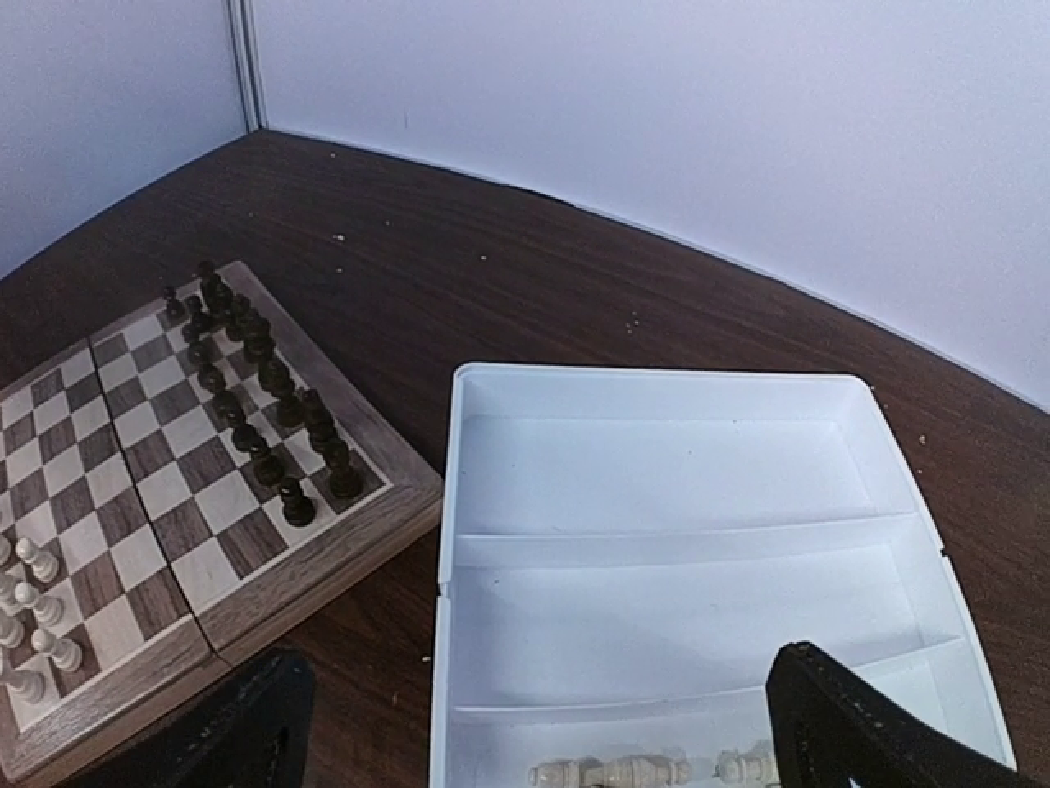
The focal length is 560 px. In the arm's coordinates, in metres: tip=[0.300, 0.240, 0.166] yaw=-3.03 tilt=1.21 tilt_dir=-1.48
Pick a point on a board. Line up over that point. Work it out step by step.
Board: pixel (125, 476)
Going straight down, the gripper lands at: (523, 774)
Gap right in the image ≈ -0.230 m
Gap up in the image ≈ 0.122 m
Image right, in the arm's axes = (cos(yaw), sin(yaw)) = (cos(-3.03), sin(-3.03)) = (-0.994, -0.111)
Image up, in the arm's axes = (-sin(yaw), cos(yaw)) = (0.111, -0.994)
Move = gap right × image right + gap up × image up = -0.230 × (-0.994, -0.111) + 0.122 × (0.111, -0.994) = (0.242, -0.096) m
Goal = tip + move = (0.300, 0.240) + (0.242, -0.096) = (0.542, 0.144) m
Distance to move = √(0.242² + (-0.096)²) = 0.260 m
Lined up before moving (within 0.02 m)? 0.260 ≥ 0.02, so no
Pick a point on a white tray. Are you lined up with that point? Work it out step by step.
White tray: pixel (653, 529)
Going straight down, the gripper lands at: (523, 774)
Gap right in the image ≈ 0.070 m
Gap up in the image ≈ 0.128 m
Image right, in the arm's axes = (cos(yaw), sin(yaw)) = (cos(-3.03), sin(-3.03)) = (-0.994, -0.111)
Image up, in the arm's axes = (-sin(yaw), cos(yaw)) = (0.111, -0.994)
Move = gap right × image right + gap up × image up = 0.070 × (-0.994, -0.111) + 0.128 × (0.111, -0.994) = (-0.055, -0.135) m
Goal = tip + move = (0.300, 0.240) + (-0.055, -0.135) = (0.245, 0.105) m
Distance to move = √((-0.055)² + (-0.135)²) = 0.146 m
Lined up (within 0.02 m)? 0.146 ≥ 0.02, so no
